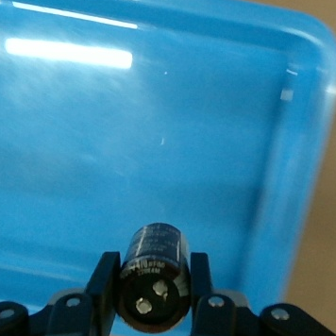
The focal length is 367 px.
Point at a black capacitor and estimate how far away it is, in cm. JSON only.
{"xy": [153, 275], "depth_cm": 13.4}
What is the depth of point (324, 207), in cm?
29.9
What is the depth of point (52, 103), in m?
0.282
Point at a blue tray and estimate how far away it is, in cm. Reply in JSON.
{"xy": [60, 154], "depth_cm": 29.0}
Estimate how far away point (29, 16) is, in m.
0.269
